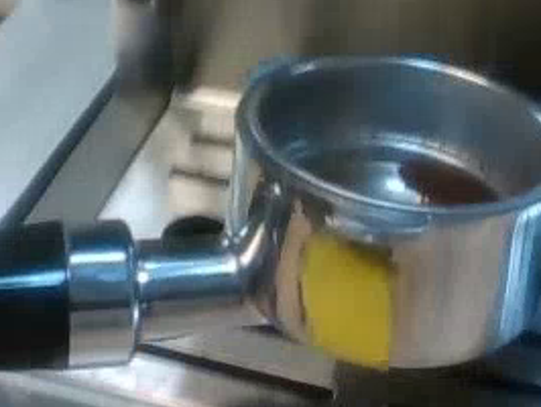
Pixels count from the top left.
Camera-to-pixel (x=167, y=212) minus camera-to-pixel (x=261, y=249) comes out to 12.1 cm.
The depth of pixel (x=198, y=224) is 33.3 cm.
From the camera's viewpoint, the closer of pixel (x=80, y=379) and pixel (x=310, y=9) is pixel (x=80, y=379).
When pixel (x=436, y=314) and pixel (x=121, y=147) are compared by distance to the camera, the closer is pixel (x=436, y=314).
